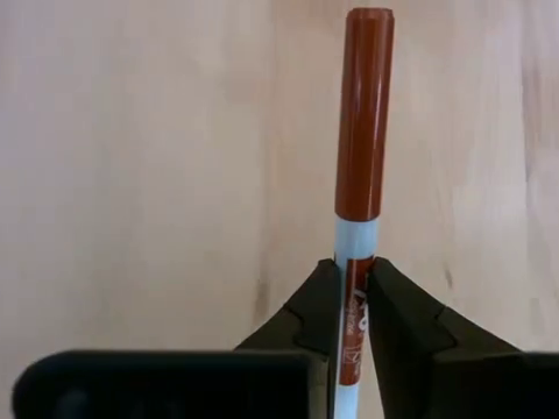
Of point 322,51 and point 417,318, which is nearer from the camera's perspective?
point 417,318

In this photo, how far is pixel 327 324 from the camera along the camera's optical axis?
0.217 feet

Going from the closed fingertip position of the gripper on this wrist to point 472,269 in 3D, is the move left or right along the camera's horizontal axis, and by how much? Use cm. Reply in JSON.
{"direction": "right", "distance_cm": 7.4}

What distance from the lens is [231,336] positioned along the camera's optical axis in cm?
15.3

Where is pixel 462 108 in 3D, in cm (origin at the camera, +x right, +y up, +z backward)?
(9.3, 5.1, -18.3)

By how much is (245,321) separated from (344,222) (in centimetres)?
8.1

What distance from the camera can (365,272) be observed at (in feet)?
0.311

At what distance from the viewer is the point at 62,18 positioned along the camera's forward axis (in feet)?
0.492

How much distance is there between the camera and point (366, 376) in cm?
16.3

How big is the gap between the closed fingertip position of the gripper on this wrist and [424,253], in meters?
0.080

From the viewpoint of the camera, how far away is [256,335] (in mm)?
64

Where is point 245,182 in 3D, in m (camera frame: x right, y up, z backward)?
(-0.014, 0.011, -0.159)

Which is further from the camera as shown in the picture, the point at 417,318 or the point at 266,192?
the point at 266,192

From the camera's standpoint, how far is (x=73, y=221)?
0.475 ft

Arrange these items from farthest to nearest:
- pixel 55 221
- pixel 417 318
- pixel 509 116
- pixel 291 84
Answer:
pixel 509 116 → pixel 291 84 → pixel 55 221 → pixel 417 318

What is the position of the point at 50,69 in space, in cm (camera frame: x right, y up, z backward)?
(-8.4, 5.2, -14.8)

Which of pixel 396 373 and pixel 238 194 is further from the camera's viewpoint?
pixel 238 194

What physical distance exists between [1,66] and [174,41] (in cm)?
6.0

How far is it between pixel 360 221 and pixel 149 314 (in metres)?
0.096

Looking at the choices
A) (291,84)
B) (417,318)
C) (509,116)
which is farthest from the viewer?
(509,116)

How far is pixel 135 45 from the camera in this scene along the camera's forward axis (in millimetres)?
154

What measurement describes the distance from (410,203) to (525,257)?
2.94 inches

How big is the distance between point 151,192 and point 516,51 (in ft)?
0.657

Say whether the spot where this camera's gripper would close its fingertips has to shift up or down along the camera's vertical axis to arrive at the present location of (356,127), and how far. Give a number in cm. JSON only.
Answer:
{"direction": "up", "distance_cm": 3.9}

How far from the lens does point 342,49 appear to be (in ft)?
0.563

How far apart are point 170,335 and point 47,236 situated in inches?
2.23

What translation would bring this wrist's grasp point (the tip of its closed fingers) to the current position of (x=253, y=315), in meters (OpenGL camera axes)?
(-0.032, -0.023, -0.047)
